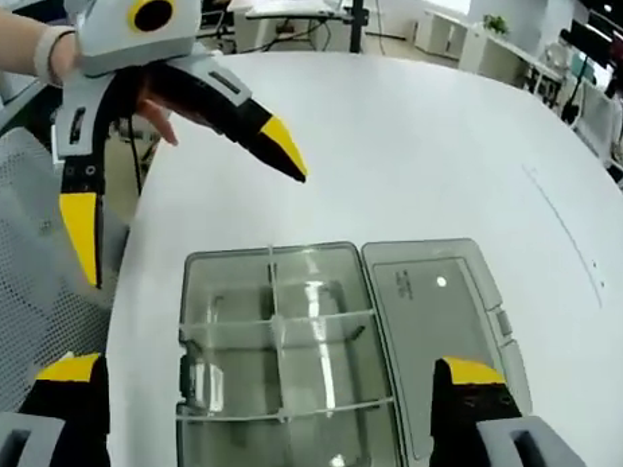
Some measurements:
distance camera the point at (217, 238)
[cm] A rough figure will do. 24 centimeters.
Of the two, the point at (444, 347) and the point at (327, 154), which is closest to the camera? The point at (444, 347).
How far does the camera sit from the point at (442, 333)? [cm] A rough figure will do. 18 centimeters.
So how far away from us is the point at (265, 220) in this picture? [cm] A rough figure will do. 26 centimeters.
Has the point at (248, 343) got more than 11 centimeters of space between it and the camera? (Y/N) Y.
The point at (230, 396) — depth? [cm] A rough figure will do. 16 centimeters.
